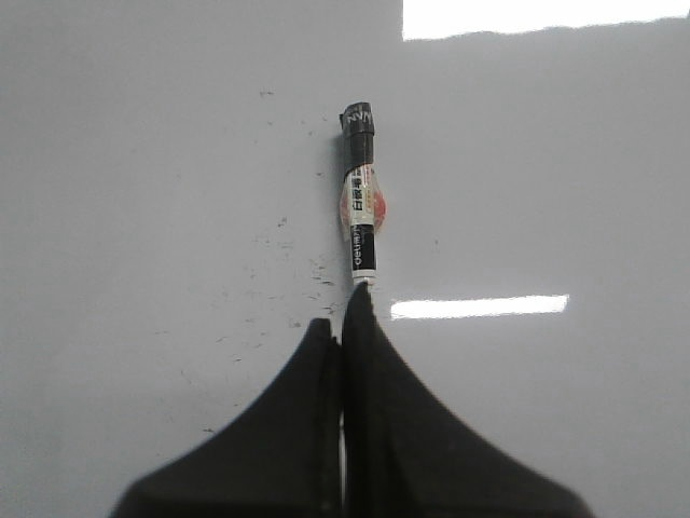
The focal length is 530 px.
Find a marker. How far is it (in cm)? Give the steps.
Pixel: (362, 207)
Endpoints: (343, 193), (380, 193)
Apparent size = 380 - 343 = 37 px
Actual size: about 2.4 cm
Distance from the camera = focal length * actual size / apparent size = 530 * 2.4 / 37 = 34.4 cm
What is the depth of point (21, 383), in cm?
33.3
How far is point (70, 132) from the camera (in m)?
0.36
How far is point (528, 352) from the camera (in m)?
0.33
